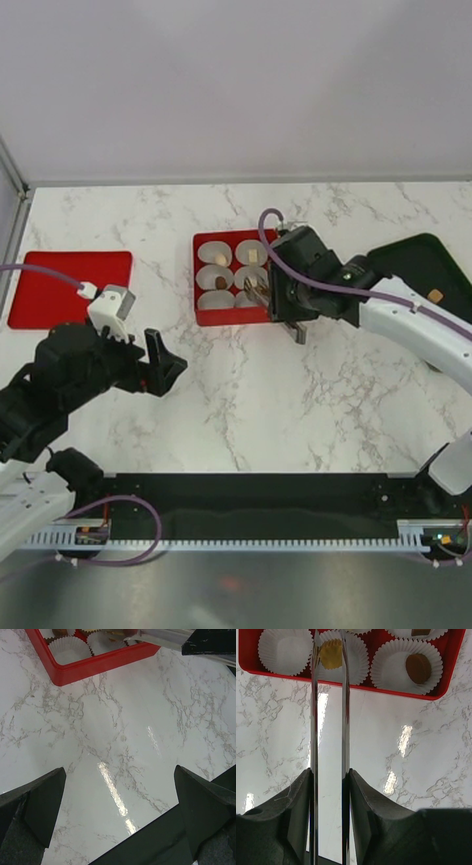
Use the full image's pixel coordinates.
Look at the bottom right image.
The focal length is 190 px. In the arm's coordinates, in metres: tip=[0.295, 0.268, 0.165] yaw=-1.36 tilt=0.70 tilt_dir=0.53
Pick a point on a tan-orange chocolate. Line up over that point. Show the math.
Tan-orange chocolate: pixel (331, 655)
Going straight down, the gripper lands at: (355, 741)
Error right in the image ~ -0.007 m
Error up in the image ~ 0.092 m
Image right, in the arm's axes = (cos(yaw), sin(yaw)) = (cos(-1.36), sin(-1.36)) = (0.209, -0.978)
Image up, in the arm's axes = (-sin(yaw), cos(yaw)) = (0.978, 0.209)
Move = error right * image right + error up * image up = -0.007 * (0.209, -0.978) + 0.092 * (0.978, 0.209) = (0.089, 0.026) m
Goal = tip + move = (0.295, 0.268) + (0.089, 0.026) = (0.384, 0.294) m
Distance to move = sqrt(0.089**2 + 0.026**2) = 0.093 m
Already lined up (within 0.02 m)? 0.093 >= 0.02, so no
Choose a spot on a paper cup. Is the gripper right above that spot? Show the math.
Paper cup: pixel (356, 660)
Going straight down, the gripper lands at: (355, 741)
Error right in the image ~ 0.002 m
Error up in the image ~ 0.110 m
Image right, in the arm's axes = (cos(yaw), sin(yaw)) = (cos(-1.36), sin(-1.36)) = (0.209, -0.978)
Image up, in the arm's axes = (-sin(yaw), cos(yaw)) = (0.978, 0.209)
Move = error right * image right + error up * image up = 0.002 * (0.209, -0.978) + 0.110 * (0.978, 0.209) = (0.108, 0.021) m
Goal = tip + move = (0.295, 0.268) + (0.108, 0.021) = (0.403, 0.289) m
Distance to move = sqrt(0.108**2 + 0.021**2) = 0.110 m
Lined up (within 0.02 m)? 0.110 >= 0.02, so no
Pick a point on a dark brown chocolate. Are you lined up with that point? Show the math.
Dark brown chocolate: pixel (418, 668)
Going straight down, the gripper lands at: (355, 741)
Error right in the image ~ 0.078 m
Error up in the image ~ 0.097 m
Image right, in the arm's axes = (cos(yaw), sin(yaw)) = (cos(-1.36), sin(-1.36)) = (0.209, -0.978)
Image up, in the arm's axes = (-sin(yaw), cos(yaw)) = (0.978, 0.209)
Move = error right * image right + error up * image up = 0.078 * (0.209, -0.978) + 0.097 * (0.978, 0.209) = (0.111, -0.056) m
Goal = tip + move = (0.295, 0.268) + (0.111, -0.056) = (0.406, 0.212) m
Distance to move = sqrt(0.111**2 + (-0.056)**2) = 0.124 m
Lined up (within 0.02 m)? 0.124 >= 0.02, so no
